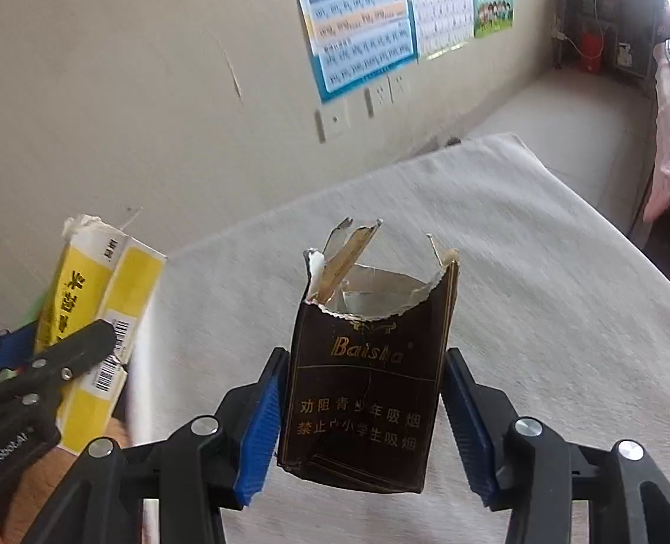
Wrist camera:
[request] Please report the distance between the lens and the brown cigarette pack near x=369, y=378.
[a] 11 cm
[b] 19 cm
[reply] a
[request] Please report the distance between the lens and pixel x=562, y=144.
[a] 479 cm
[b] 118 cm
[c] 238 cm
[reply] b
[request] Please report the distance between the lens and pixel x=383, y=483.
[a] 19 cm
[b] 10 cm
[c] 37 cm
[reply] b
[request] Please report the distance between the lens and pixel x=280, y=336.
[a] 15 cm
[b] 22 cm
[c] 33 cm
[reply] c
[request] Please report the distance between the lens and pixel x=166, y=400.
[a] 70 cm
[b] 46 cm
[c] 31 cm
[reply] c
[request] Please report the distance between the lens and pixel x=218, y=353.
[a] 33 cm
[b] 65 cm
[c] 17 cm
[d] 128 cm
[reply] a
